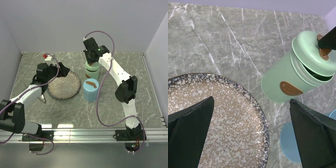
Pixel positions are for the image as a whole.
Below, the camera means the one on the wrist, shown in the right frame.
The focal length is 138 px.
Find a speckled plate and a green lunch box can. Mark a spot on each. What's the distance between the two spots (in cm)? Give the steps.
Speckled plate: at (215, 116), depth ~ 29.6 cm
Green lunch box can: at (280, 82), depth ~ 31.5 cm
Gap in the image plane ~ 16.0 cm
Depth gap = 31.5 - 29.6 = 1.9 cm
Distance = sqrt(gap in the image plane**2 + depth gap**2) = sqrt(16.0**2 + 1.9**2) = 16.1 cm
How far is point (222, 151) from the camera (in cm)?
27.6
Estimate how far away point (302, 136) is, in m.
0.106
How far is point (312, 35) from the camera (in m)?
0.272
